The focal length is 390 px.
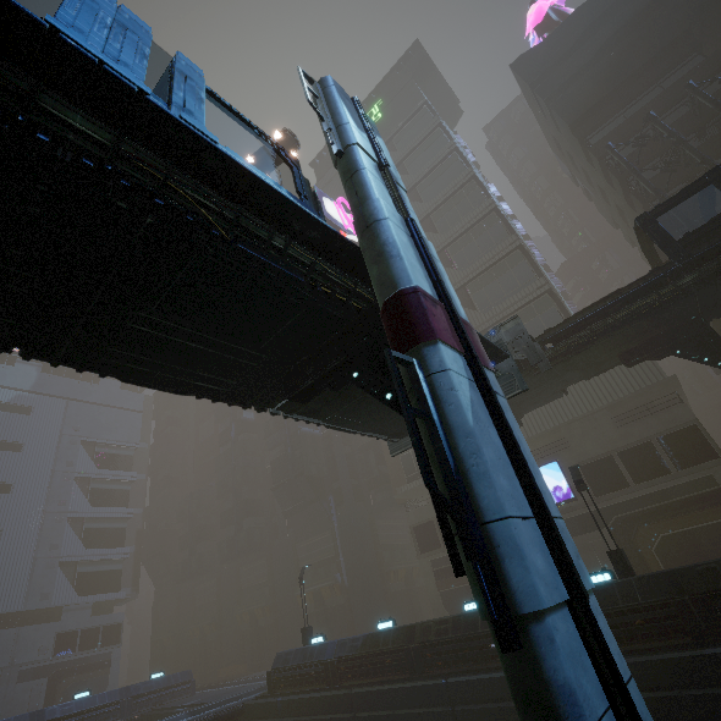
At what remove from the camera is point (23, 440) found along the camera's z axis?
56.3 metres

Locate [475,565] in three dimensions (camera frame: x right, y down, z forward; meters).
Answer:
(1.20, 2.14, 4.09)

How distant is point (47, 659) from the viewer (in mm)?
46748

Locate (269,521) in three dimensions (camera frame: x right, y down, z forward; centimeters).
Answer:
(-1209, 2125, 5119)

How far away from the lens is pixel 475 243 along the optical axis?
42.6 m

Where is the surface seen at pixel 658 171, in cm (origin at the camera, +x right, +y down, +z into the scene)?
(2147, -1364, 2897)

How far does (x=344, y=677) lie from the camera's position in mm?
21455

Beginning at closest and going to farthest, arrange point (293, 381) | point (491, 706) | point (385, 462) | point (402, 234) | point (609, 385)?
1. point (402, 234)
2. point (293, 381)
3. point (491, 706)
4. point (609, 385)
5. point (385, 462)

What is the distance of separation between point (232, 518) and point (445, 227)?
1801 inches

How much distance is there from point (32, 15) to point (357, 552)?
143 feet

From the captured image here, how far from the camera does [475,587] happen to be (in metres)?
4.38

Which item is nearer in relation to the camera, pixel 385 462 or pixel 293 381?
pixel 293 381

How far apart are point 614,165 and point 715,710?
32.8 meters

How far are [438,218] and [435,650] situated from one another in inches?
1678

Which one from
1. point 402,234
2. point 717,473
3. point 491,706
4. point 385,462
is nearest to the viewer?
point 402,234

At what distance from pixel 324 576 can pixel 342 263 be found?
140 feet

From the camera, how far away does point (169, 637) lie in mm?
57220

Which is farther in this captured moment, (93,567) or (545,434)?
(93,567)

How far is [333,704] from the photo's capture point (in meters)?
20.6

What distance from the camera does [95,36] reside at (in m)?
5.47

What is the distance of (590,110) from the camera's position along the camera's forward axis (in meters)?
32.7

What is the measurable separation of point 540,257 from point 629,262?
18.2 meters

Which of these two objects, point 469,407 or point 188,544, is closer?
point 469,407
